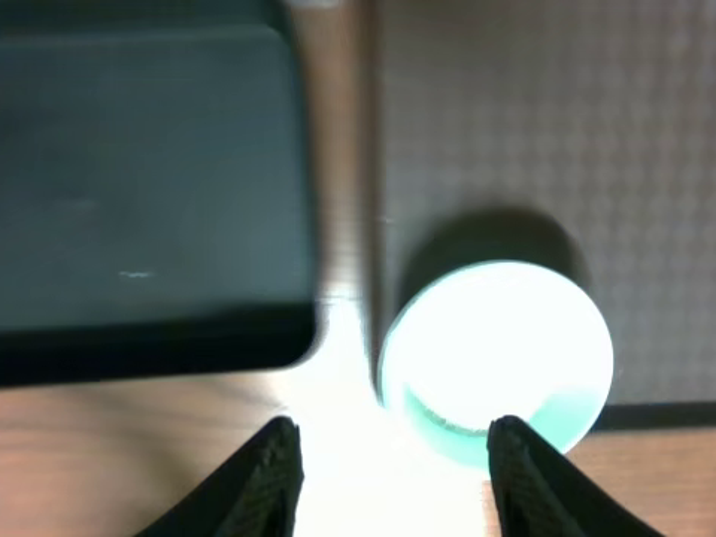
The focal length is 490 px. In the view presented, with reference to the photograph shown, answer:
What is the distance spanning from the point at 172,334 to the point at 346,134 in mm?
155

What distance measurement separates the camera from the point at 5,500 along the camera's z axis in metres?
0.323

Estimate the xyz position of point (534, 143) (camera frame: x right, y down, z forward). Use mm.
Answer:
(99, -70, 265)

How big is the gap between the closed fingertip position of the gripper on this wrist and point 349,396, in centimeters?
21.2

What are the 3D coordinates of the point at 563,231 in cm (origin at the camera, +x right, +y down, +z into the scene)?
(12.0, -2.1, 27.5)

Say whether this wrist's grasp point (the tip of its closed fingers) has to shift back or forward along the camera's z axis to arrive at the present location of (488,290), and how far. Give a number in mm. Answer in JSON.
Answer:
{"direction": "forward", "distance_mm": 166}

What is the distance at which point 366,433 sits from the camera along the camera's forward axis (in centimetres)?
30.7

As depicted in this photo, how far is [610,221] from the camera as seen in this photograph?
0.273m

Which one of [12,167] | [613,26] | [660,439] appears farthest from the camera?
[660,439]

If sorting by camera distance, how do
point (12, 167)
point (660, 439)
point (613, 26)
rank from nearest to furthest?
1. point (613, 26)
2. point (12, 167)
3. point (660, 439)

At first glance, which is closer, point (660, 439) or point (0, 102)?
point (0, 102)

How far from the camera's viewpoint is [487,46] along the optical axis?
25.5cm

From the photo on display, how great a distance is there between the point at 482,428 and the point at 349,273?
0.122 m

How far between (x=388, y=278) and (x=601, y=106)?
0.153 meters

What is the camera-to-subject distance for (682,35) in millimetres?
251

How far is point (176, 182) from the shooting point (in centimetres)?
27.4

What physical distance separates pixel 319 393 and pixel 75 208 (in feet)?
0.575

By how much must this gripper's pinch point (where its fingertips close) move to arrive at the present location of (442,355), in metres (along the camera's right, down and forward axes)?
(0.044, 0.017, 0.184)

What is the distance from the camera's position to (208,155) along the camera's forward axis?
0.270 m

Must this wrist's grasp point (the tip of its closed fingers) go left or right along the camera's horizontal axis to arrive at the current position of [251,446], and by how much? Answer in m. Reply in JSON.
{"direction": "left", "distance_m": 0.023}

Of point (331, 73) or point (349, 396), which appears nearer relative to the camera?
point (331, 73)

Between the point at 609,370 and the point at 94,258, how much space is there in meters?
0.288

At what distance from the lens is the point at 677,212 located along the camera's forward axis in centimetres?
27.1

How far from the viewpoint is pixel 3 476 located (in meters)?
0.319

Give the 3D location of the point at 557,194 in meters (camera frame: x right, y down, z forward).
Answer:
(0.114, -0.042, 0.271)

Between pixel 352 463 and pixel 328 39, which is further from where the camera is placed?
pixel 352 463

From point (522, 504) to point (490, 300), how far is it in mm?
200
